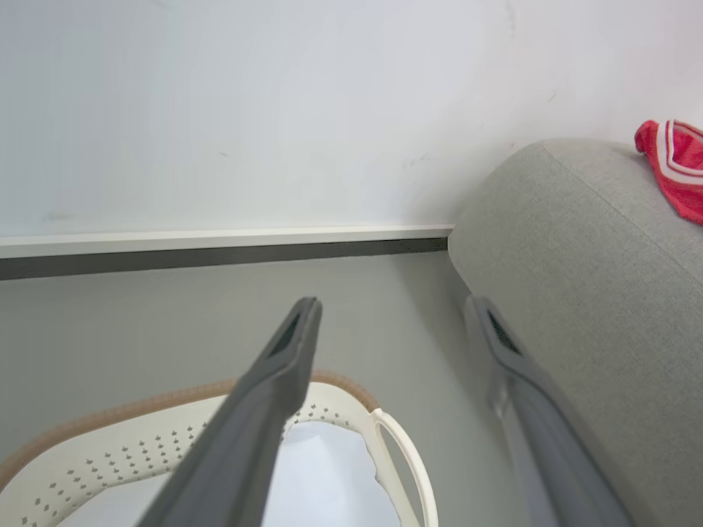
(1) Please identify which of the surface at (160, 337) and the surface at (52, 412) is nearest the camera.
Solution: The surface at (52, 412)
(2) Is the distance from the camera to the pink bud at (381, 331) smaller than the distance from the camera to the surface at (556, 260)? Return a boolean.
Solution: Can't see any pink bud
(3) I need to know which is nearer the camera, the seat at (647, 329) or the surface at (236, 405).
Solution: The surface at (236, 405)
